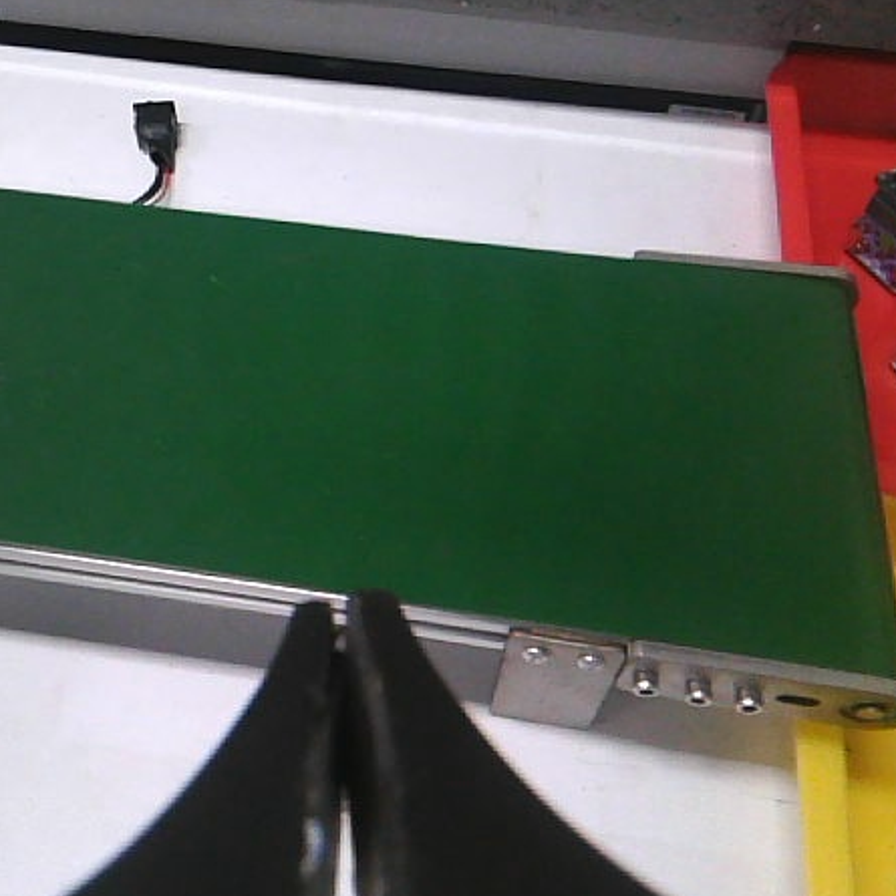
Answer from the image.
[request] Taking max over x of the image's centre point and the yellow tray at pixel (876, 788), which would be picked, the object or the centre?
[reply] the object
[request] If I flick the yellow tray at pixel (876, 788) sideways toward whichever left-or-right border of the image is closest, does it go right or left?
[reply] right
